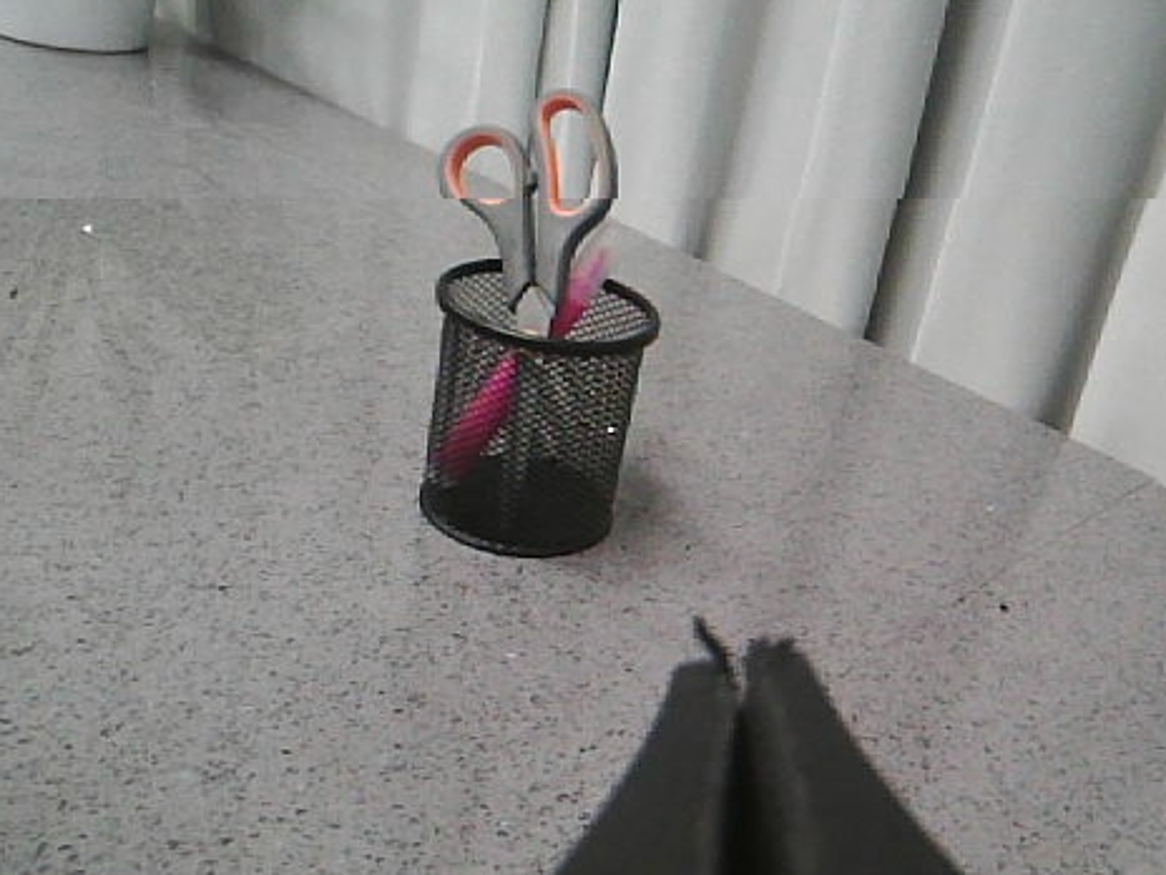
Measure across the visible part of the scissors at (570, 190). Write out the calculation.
True size ≈ 5.8 cm
Edge pixels: (494, 235), (614, 166)
Apparent size = √((614 - 494)² + (235 - 166)²) = 138 px
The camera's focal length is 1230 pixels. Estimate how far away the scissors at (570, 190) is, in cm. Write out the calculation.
Distance from the camera = focal length × true size / apparent size = 1230 × 5.8 / 138 = 51.7 cm
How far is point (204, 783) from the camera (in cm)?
35.1
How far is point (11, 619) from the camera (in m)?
0.395
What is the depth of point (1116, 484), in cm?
71.1
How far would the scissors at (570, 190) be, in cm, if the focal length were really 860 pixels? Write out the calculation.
Distance from the camera = focal length × true size / apparent size = 860 × 5.8 / 138 = 36.1 cm
